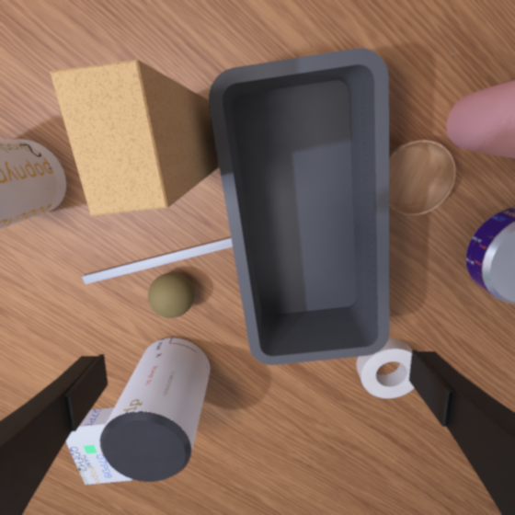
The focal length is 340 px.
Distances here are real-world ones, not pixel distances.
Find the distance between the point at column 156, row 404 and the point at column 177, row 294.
9 cm
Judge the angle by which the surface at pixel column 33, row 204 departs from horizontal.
90°
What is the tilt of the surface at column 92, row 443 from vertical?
90°
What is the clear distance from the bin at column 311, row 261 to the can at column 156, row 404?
7 cm
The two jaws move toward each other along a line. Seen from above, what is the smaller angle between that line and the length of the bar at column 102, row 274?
15°
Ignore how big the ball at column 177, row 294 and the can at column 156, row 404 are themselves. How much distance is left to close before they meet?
4 cm
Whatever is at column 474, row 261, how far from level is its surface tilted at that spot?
90°
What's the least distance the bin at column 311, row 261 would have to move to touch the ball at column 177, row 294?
5 cm
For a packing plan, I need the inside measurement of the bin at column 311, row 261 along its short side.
9 cm
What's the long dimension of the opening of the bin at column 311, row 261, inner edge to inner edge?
20 cm
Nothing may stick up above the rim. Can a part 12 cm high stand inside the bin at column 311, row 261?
no
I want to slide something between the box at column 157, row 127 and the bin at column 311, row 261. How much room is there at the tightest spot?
1 cm
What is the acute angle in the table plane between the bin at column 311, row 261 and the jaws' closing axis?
83°
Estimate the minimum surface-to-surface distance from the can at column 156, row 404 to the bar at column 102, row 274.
8 cm
